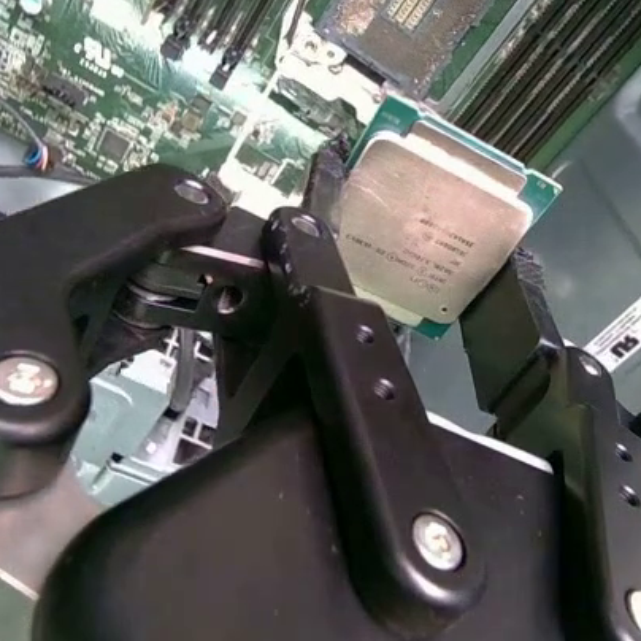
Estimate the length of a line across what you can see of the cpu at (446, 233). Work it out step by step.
Real size ≈ 4.3 cm
Edges: (347, 176), (502, 266)
Size in pixels = √((502 − 347)² + (266 − 176)²) = 179 px
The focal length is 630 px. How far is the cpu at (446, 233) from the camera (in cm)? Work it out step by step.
Depth = focal length × real size ÷ size in pixels = 630 × 4.3 ÷ 179 = 15.1 cm
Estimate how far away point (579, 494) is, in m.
0.085
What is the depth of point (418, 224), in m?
0.144
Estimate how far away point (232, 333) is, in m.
0.109
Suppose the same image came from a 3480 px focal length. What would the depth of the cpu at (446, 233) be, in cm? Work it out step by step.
Depth = focal length × real size ÷ size in pixels = 3480 × 4.3 ÷ 179 = 83.6 cm
